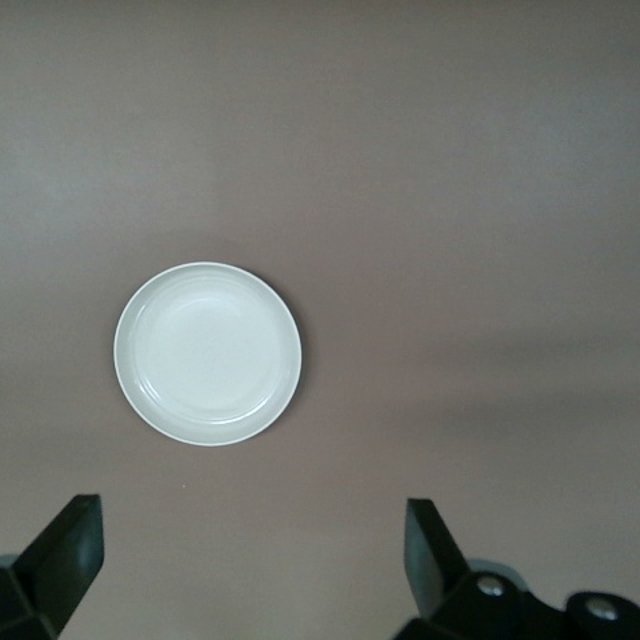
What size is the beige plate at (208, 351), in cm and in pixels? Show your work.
Actual span ≈ 20.1 cm
Edge pixels: (117, 324), (298, 384)
Span in pixels = sqrt((298 - 117)^2 + (384 - 324)^2) = 191 px
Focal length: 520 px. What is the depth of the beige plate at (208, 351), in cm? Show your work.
Distance = focal length * actual span / span in pixels = 520 * 20.1 / 191 = 54.7 cm
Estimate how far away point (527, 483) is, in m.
0.580
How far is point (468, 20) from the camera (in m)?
0.509
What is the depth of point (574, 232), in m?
0.538
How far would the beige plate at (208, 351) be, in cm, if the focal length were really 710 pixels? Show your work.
Distance = focal length * actual span / span in pixels = 710 * 20.1 / 191 = 74.7 cm
